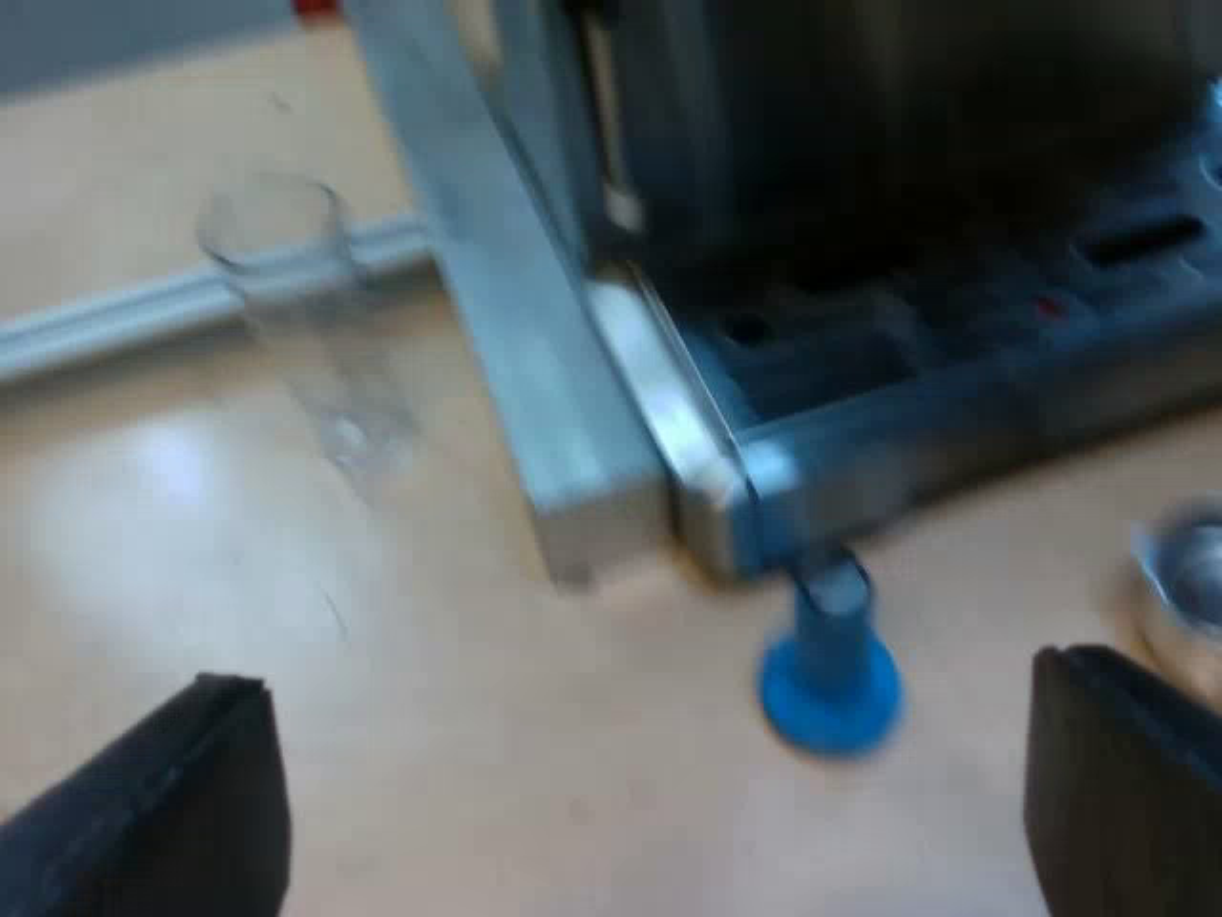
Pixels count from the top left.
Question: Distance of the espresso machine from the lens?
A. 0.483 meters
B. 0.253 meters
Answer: A

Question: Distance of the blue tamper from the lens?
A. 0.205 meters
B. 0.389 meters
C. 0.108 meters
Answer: B

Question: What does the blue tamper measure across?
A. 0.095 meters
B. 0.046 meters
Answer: B

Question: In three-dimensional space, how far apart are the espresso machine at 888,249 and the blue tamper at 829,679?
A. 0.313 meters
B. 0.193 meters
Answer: B

